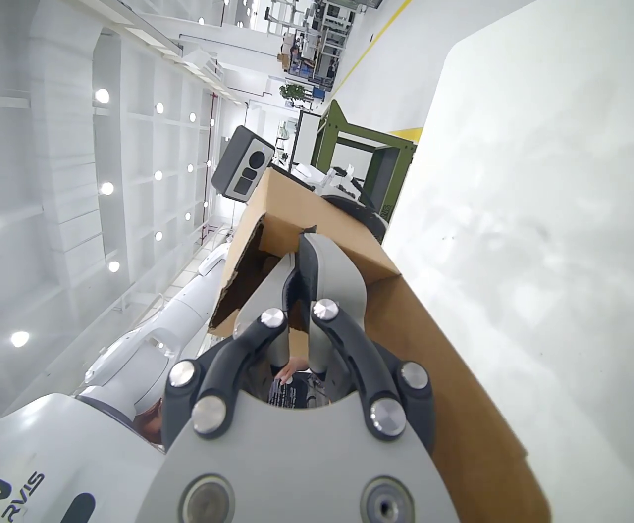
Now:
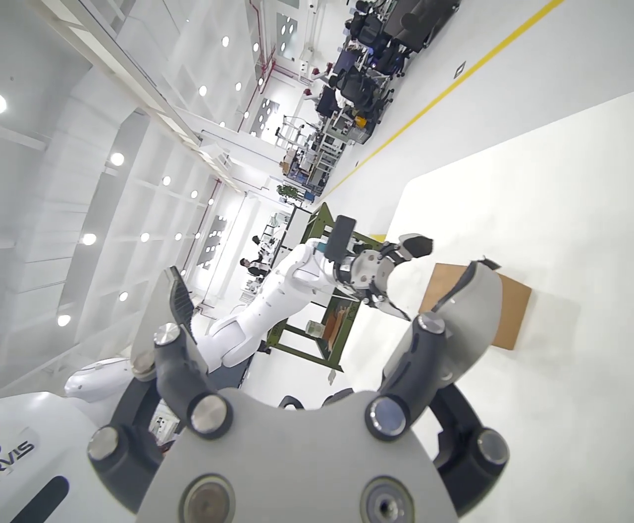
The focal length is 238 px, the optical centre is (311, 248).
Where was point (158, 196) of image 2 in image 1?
[157, 127]
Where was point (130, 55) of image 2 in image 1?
out of view
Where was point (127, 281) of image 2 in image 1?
[157, 221]
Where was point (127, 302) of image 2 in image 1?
[164, 240]
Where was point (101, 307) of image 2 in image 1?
[143, 249]
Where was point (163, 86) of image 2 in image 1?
out of view
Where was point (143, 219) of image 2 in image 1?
[150, 156]
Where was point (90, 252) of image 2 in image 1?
[113, 200]
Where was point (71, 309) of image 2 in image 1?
[117, 255]
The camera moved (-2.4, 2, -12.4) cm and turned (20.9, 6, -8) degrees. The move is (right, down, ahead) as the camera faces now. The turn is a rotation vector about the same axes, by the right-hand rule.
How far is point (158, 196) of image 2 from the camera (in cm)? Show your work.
Match in image 1: (157, 127)
Lens distortion: small
With the camera's turn undone = (157, 127) rotated by (-20.9, -6, 8) degrees = (153, 198)
Disparity in x = 153 - 158 = -5 px, too small to triangulate
Estimated depth ≈ 471.0 cm
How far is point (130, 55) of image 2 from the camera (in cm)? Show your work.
Match in image 1: out of view, so can't triangulate
Estimated depth ≈ 312.2 cm
